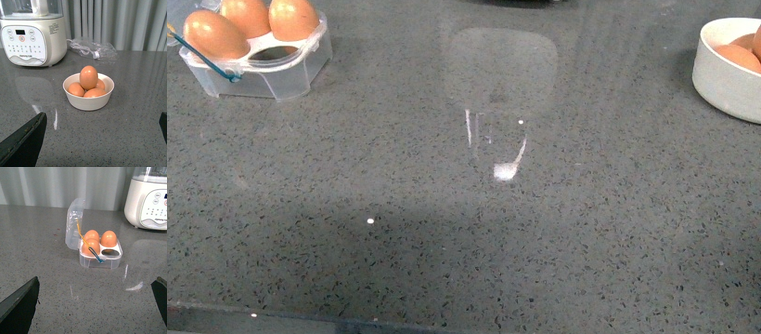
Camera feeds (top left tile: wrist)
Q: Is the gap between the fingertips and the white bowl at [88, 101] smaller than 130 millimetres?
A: No
